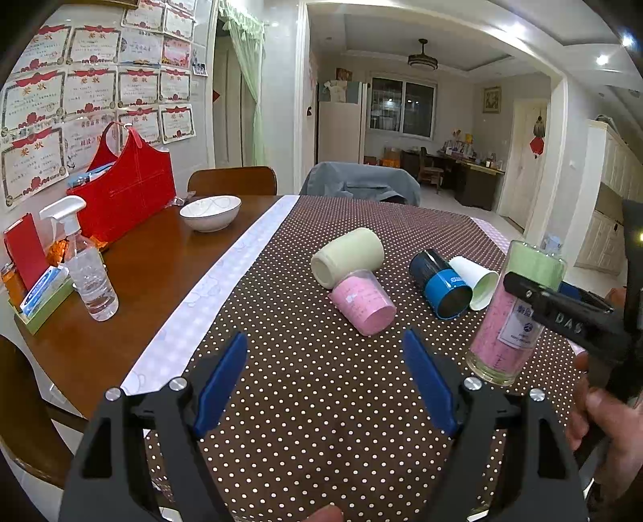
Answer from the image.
Relative to the camera, point (316, 130) is deeper than the dotted tablecloth at (321, 401) by three hundred seventeen centimetres.
Point (330, 64) and the dotted tablecloth at (321, 401) sit about four hundred eighty-two centimetres from each other.
Along the camera's viewing axis, point (327, 279) is thirty-seven centimetres out.
For point (346, 90) versus point (379, 206), closer to the camera is point (379, 206).
